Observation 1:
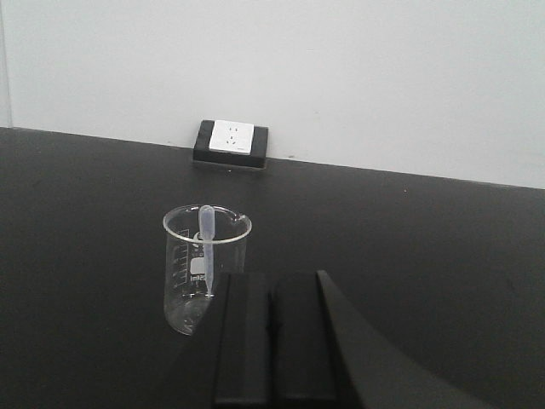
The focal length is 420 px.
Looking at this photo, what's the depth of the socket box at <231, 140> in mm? ~865mm.
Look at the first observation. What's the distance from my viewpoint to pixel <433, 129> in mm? ~902mm.
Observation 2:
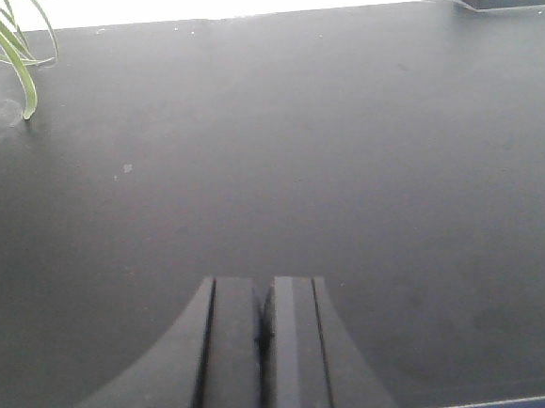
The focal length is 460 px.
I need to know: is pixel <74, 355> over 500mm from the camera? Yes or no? No.
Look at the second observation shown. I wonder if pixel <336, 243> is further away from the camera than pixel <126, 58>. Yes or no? No.
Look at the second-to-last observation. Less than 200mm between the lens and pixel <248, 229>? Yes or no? No.
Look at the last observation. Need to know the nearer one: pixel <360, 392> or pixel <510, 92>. Pixel <360, 392>.
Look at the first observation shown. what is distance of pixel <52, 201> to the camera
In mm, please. ~589mm.
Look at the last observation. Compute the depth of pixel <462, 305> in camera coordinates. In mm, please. ~294mm.
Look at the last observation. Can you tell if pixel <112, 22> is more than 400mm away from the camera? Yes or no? Yes.
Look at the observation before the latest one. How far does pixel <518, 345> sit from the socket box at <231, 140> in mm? ~616mm.
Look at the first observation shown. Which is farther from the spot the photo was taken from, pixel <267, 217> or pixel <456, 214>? Pixel <456, 214>.
